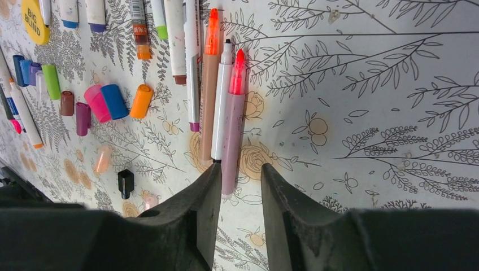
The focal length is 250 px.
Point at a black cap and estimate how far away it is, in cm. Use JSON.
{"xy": [125, 175], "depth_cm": 26.1}
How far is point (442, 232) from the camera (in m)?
0.032
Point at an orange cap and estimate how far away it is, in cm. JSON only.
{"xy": [143, 96], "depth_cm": 20.2}
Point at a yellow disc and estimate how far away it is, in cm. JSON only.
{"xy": [37, 30], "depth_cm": 27.3}
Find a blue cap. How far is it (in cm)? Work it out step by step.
Position in the image: (110, 90)
Endpoints: (107, 85), (121, 118)
Apparent size = sqrt((121 - 107)^2 + (118 - 85)^2) = 36 px
True size ≈ 3.2 cm
Depth = focal length * true size / apparent size = 250 * 3.2 / 36 = 22.2 cm
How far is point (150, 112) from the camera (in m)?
0.215
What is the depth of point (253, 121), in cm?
15.9
